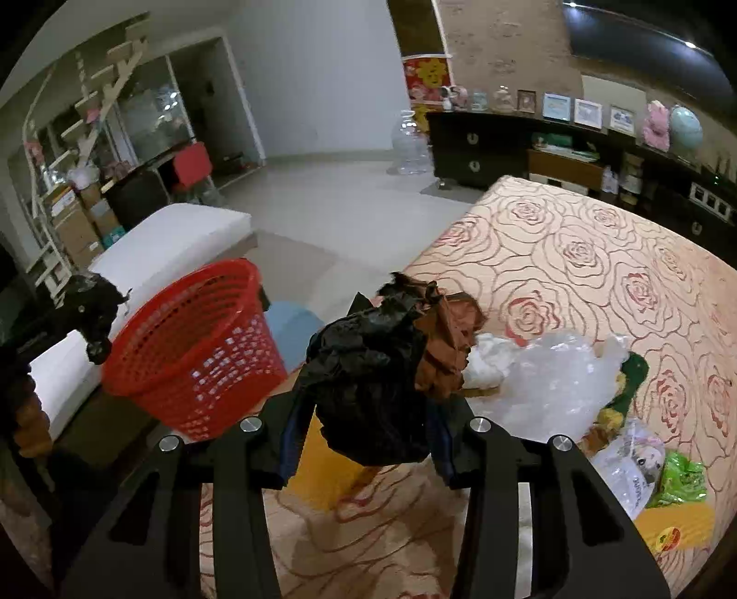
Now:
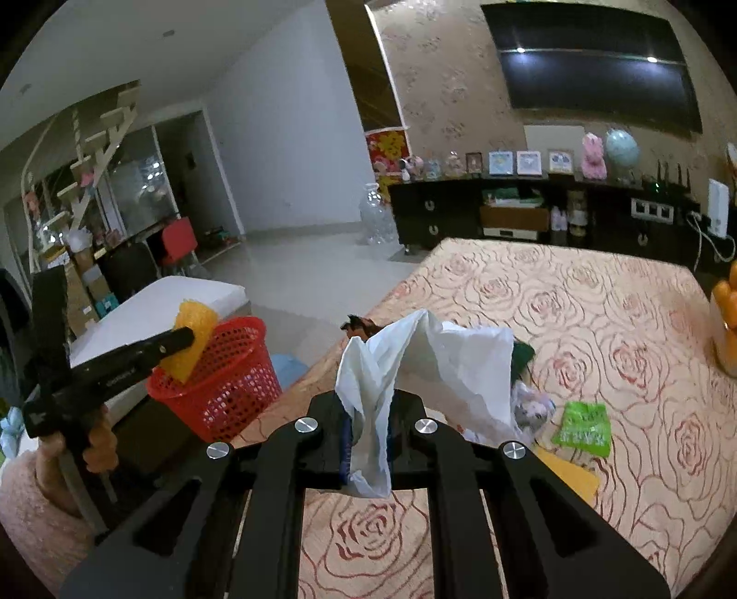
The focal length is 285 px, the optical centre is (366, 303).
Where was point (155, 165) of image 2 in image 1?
[171, 94]
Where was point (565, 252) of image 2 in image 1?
[647, 224]
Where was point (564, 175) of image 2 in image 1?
[624, 135]
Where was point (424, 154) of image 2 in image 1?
[468, 85]
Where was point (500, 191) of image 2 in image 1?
[552, 137]
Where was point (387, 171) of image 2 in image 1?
[425, 99]
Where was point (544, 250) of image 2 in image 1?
[624, 215]
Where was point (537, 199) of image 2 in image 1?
[592, 154]
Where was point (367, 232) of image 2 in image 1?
[398, 161]
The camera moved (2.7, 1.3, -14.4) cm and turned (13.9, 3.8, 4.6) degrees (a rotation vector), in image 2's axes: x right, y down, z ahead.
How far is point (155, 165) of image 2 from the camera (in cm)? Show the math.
Same point in image 1: (171, 94)
Lens distortion: too large to triangulate
Depth ≈ 255.4 cm
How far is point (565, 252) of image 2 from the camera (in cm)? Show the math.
Same point in image 1: (647, 224)
Lens distortion: too large to triangulate
Depth ≈ 49.5 cm
